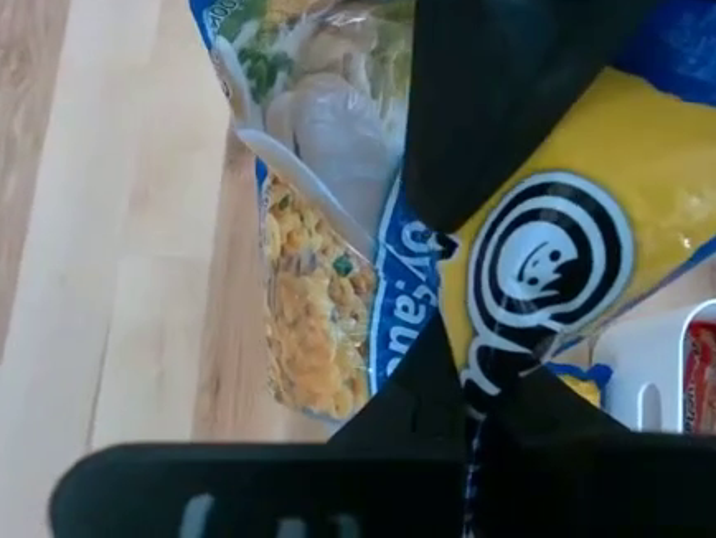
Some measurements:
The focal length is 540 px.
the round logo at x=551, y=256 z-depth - 7.3 centimeters
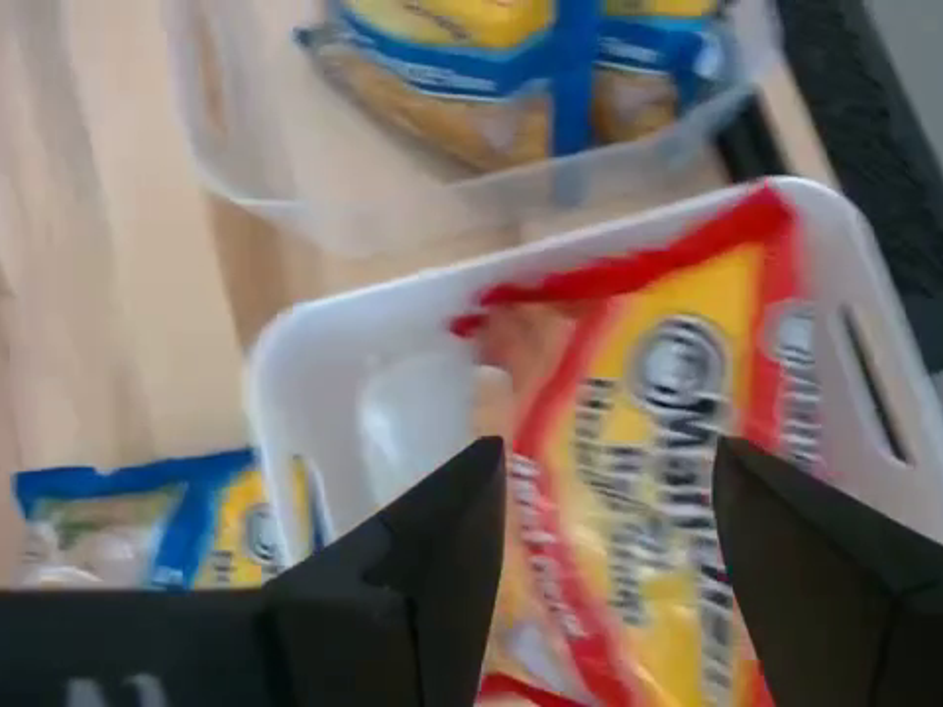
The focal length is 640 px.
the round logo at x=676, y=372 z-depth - 17.3 centimeters
